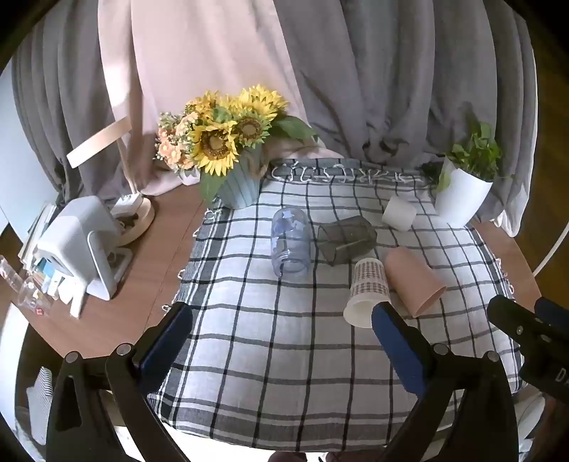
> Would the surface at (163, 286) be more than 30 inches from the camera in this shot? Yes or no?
No
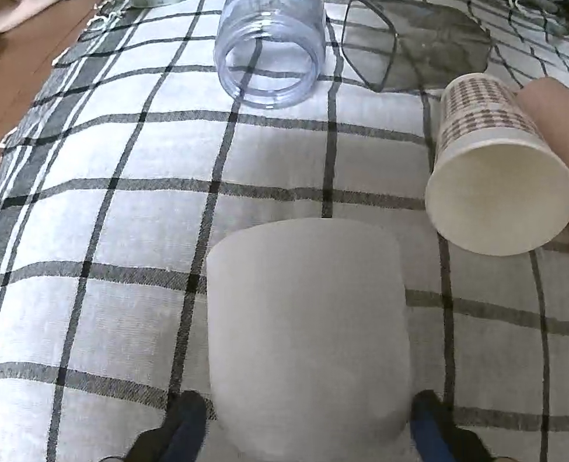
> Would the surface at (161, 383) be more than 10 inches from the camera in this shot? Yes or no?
No
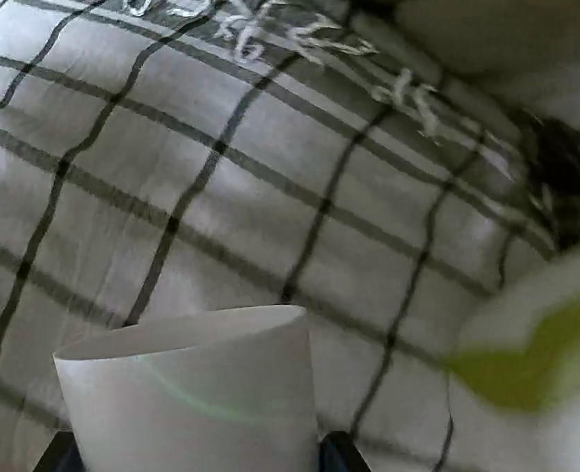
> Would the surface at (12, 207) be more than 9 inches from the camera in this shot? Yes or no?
No
